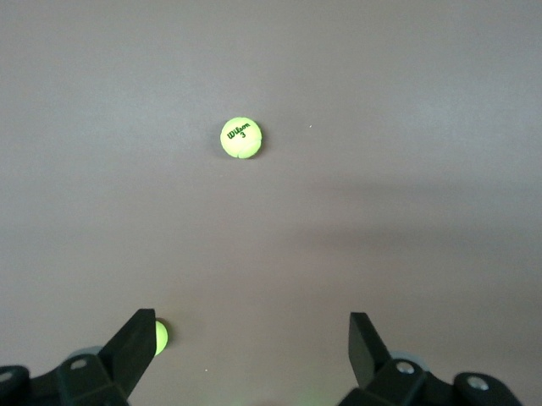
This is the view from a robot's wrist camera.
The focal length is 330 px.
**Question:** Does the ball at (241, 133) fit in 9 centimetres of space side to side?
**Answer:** Yep

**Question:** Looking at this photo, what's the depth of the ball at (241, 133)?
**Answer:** Somewhere near 529 millimetres.

